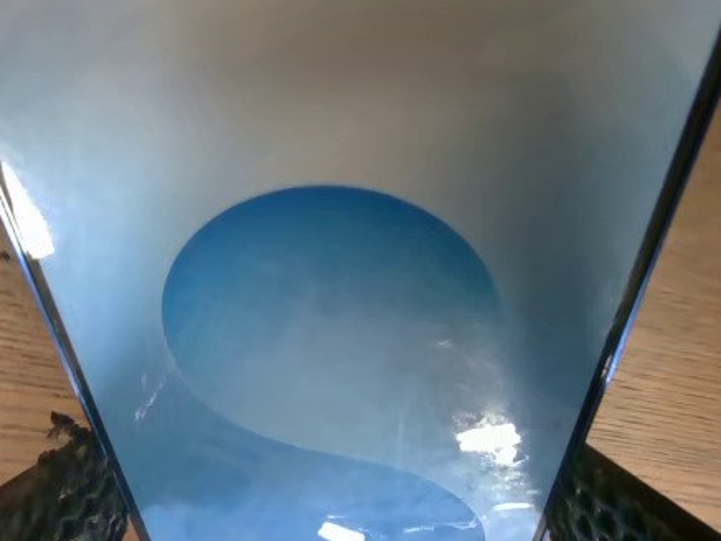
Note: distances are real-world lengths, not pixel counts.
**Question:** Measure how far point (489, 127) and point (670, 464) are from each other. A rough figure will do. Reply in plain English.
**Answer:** They're about 13 centimetres apart.

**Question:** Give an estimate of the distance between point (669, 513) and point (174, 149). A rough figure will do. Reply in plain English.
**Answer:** I'd say 8 centimetres.

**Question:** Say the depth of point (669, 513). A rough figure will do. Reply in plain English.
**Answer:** Looks like 7 centimetres.

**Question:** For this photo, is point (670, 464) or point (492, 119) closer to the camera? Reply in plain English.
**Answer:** It's point (492, 119).

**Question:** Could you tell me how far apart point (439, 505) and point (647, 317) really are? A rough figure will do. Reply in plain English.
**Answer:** They're about 6 centimetres apart.

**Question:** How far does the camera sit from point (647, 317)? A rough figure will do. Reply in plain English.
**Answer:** Depth: 11 centimetres.

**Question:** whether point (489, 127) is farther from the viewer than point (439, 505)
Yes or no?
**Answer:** No.

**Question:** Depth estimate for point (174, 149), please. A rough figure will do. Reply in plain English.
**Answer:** Maybe 8 centimetres.

